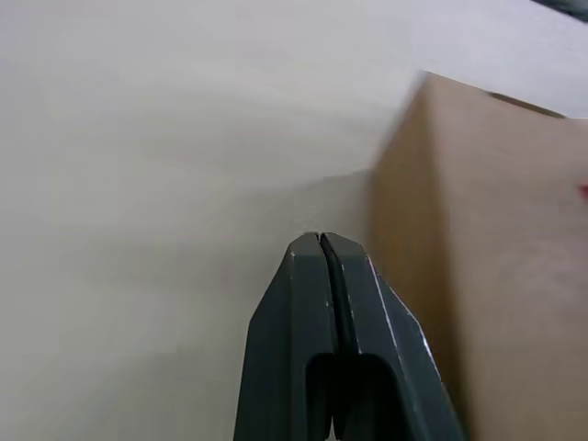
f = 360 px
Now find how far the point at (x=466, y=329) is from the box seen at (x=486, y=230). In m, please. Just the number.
0.035
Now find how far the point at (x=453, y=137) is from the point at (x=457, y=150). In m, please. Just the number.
0.007
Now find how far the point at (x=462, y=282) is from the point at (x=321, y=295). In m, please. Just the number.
0.047
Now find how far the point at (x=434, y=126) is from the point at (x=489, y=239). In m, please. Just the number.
0.051
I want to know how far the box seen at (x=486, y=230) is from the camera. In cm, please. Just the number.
10.4
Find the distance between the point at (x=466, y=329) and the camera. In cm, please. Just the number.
8.4
